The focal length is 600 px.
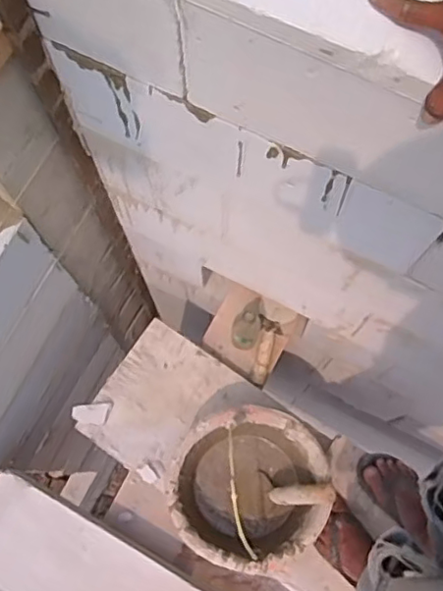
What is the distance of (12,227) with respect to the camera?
104.7 centimetres

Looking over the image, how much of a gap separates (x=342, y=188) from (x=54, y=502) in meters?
0.90

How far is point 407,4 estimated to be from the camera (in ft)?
1.81

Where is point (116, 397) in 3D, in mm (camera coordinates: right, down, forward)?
(-245, 236, 1383)

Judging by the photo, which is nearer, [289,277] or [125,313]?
[289,277]

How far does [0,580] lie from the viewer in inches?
47.98

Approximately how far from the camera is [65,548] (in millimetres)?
1226

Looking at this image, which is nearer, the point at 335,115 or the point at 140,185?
the point at 335,115

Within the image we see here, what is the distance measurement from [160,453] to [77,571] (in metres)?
0.29

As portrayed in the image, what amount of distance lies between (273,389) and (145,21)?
202.9 centimetres

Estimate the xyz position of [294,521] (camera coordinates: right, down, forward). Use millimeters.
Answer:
(150, 471, 1251)

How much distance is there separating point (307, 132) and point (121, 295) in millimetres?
1269

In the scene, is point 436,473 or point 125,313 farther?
point 125,313

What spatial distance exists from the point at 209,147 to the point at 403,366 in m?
0.71

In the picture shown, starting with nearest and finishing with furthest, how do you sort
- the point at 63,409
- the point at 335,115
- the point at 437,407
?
the point at 335,115 < the point at 437,407 < the point at 63,409

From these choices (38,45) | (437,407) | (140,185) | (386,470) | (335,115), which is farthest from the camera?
(437,407)

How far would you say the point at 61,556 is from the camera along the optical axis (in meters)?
1.22

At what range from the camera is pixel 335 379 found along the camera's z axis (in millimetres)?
1750

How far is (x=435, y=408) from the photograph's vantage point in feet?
4.94

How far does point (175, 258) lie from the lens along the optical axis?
1467 millimetres

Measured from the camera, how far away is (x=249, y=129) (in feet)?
2.51

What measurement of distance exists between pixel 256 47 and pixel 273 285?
0.71 metres

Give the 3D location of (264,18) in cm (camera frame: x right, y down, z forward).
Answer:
(4.1, -26.5, 58.0)
